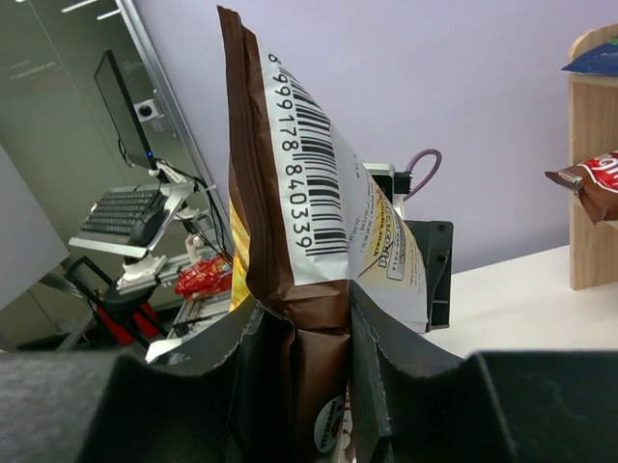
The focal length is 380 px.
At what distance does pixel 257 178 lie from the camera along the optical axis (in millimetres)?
104

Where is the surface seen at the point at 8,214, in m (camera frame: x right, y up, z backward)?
(-1.886, 0.130, -2.314)

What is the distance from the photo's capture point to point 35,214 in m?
2.531

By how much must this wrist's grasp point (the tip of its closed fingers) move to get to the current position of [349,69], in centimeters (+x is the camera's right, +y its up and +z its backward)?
(7.7, 36.3, -63.2)

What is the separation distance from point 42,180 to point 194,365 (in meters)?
3.098

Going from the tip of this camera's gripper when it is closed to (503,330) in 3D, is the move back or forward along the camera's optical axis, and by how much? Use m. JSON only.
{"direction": "forward", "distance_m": 0.580}

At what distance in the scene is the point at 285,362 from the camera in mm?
107

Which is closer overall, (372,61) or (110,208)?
(372,61)

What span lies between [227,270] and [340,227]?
1.113m

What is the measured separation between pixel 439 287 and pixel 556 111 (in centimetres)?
68.1

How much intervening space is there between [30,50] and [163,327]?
193.4 centimetres

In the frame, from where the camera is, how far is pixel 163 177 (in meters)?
0.894

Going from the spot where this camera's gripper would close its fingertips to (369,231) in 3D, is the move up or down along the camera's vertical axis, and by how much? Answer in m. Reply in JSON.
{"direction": "up", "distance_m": 0.021}

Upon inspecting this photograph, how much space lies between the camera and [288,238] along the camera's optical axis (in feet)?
0.343

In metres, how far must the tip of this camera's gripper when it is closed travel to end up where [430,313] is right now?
0.220

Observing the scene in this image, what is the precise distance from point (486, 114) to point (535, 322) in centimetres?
44.2

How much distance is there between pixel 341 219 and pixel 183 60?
797mm

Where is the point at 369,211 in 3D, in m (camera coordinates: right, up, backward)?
(0.022, 0.009, -0.150)

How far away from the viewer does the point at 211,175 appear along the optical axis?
2.876 ft

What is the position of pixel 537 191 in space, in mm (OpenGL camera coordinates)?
(529, 104, -883)

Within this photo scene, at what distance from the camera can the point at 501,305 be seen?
789mm

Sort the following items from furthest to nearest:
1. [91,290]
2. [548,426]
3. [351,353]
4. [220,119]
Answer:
1. [91,290]
2. [220,119]
3. [351,353]
4. [548,426]

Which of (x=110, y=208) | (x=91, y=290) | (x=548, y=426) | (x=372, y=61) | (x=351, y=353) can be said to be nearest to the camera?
(x=548, y=426)

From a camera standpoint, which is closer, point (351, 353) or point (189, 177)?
point (351, 353)

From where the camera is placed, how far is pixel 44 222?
2601 mm

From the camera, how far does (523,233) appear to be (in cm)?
93.2
